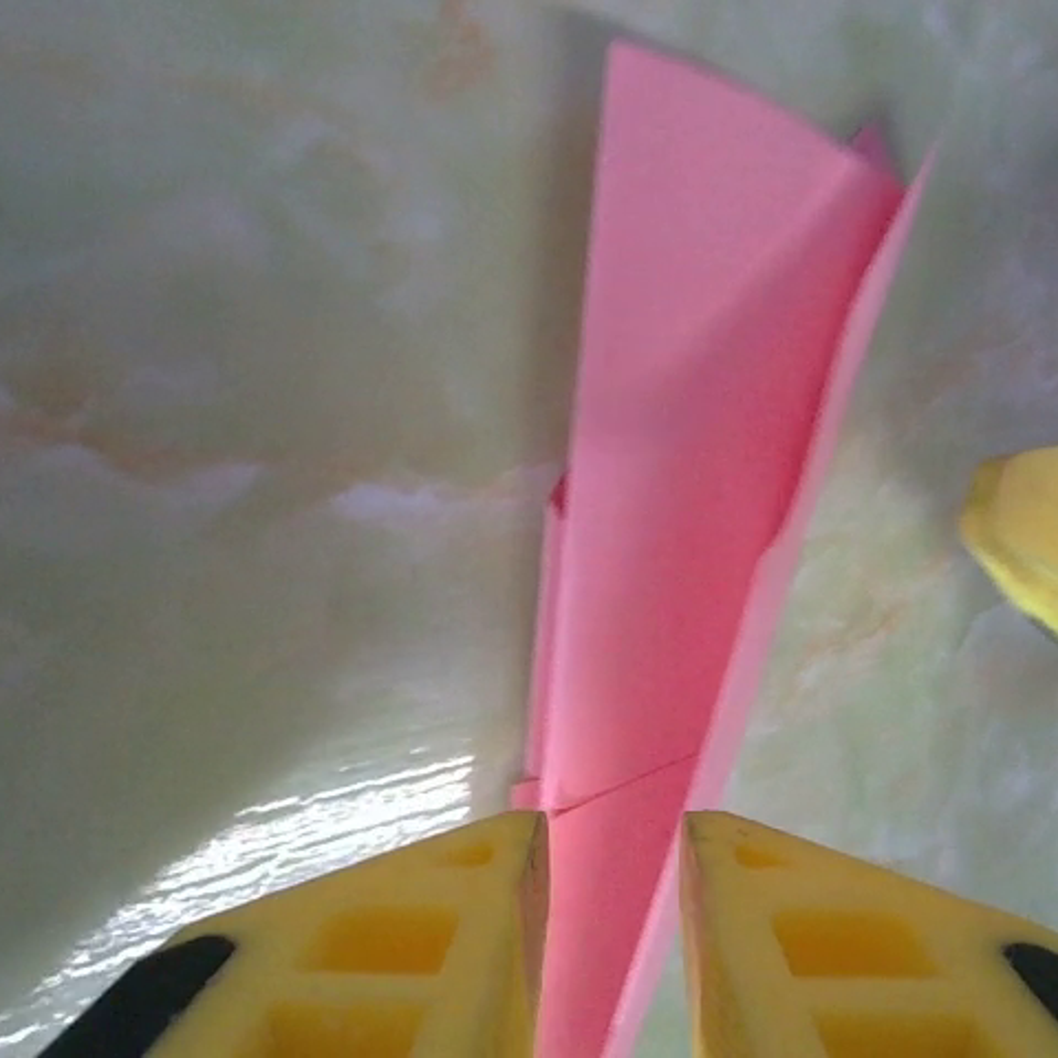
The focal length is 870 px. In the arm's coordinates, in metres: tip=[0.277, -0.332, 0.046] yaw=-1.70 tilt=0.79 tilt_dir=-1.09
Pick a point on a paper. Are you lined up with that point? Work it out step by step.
Paper: pixel (748, 236)
Where the gripper would land if it went straight down: (467, 726)
Offset right in the image ≈ 0.051 m
Offset up in the image ≈ 0.073 m
Image right, in the arm's axes = (cos(yaw), sin(yaw)) = (cos(-1.70), sin(-1.70)) = (-0.129, -0.992)
Image up, in the arm's axes = (-sin(yaw), cos(yaw)) = (0.992, -0.129)
Move = offset right × image right + offset up × image up = 0.051 × (-0.129, -0.992) + 0.073 × (0.992, -0.129) = (0.066, -0.060) m
New position = tip + move = (0.277, -0.332) + (0.066, -0.060) = (0.343, -0.392) m
Distance to move = √(0.066² + (-0.060)²) = 0.089 m
Lined up (within 0.02 m)? 0.089 ≥ 0.02, so no
